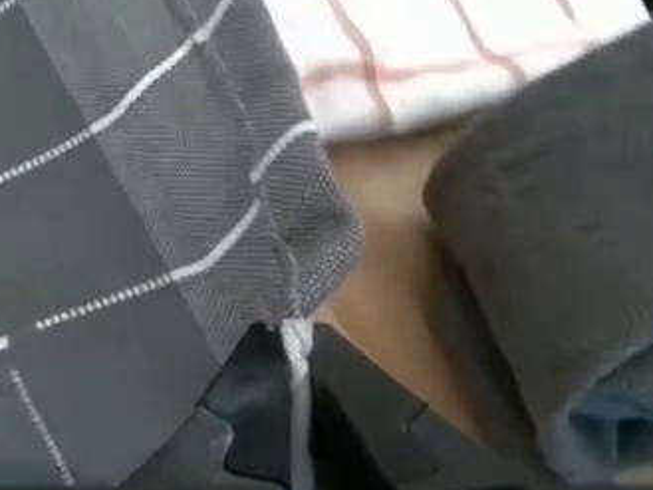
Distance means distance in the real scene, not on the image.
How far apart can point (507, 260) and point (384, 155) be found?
6.3 cm

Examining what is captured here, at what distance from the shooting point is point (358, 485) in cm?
7.0

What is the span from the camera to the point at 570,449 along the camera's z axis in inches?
7.68

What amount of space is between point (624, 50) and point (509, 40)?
9.4 centimetres

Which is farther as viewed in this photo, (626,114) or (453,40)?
(453,40)

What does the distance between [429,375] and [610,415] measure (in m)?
0.054

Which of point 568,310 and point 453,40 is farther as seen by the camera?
point 453,40

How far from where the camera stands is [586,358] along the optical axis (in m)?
0.178

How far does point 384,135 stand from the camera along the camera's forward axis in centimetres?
23.6

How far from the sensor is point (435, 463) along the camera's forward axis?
64mm

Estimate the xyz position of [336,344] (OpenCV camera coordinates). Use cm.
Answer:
(0.1, 1.5, 9.6)

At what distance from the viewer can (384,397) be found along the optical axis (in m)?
0.078

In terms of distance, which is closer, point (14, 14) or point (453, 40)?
point (14, 14)

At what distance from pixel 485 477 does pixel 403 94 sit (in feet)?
0.618

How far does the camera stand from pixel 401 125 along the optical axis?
9.24 inches

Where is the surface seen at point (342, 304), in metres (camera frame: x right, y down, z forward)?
(0.004, 0.019, 0.212)

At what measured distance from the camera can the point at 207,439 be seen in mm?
65

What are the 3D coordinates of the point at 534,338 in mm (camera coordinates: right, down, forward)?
(58, 26, 192)

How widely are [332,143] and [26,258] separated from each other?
0.358 ft

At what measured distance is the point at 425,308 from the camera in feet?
0.752

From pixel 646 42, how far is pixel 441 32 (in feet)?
0.300
